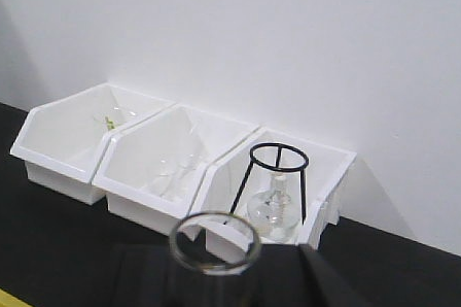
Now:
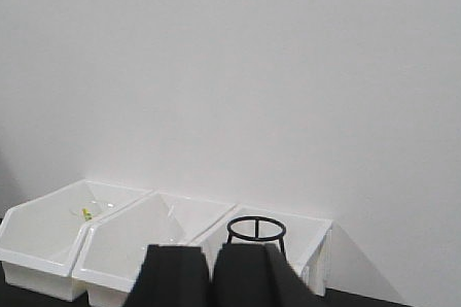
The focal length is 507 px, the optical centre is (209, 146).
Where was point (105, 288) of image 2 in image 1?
[123, 198]
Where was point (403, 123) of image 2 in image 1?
[450, 62]
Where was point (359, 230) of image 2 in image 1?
[383, 166]
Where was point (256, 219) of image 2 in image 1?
[279, 147]
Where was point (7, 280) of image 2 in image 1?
[29, 178]
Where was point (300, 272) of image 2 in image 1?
[319, 208]
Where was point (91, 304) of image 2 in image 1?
[109, 210]
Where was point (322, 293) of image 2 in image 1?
[336, 221]
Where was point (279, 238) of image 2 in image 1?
[301, 170]
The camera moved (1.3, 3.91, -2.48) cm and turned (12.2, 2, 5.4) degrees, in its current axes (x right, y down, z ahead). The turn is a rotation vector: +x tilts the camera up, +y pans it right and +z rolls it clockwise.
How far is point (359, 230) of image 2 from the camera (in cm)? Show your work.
Match in image 1: (383, 166)
Lens distortion: small
With the camera's turn undone = (383, 166) rotated by (-12.2, -2, -5.4) degrees = (374, 259)
Shift in y = 259 − 230 = 29 px
Pixels from centre = 259 − 146 = 113 px
Depth = (focal length × move down − pixels from centre × move ahead) ÷ shift = (507 × 3.91 − 113 × (-2.48)) ÷ 29 = (1982.37 − (-280.24)) ÷ 29 = 2262.61 ÷ 29 = 78.0 cm
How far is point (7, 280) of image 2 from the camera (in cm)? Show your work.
Match in image 1: (29, 178)
Lens distortion: small
With the camera's turn undone = (29, 178) rotated by (-12.2, -2, -5.4) degrees = (10, 310)
Shift in y = 310 − 280 = 30 px
Pixels from centre = 310 − 146 = 164 px
Depth = (focal length × move down − pixels from centre × move ahead) ÷ shift = (507 × 3.91 − 164 × (-2.48)) ÷ 30 = (1982.37 − (-406.72)) ÷ 30 = 2389.09 ÷ 30 = 79.6 cm
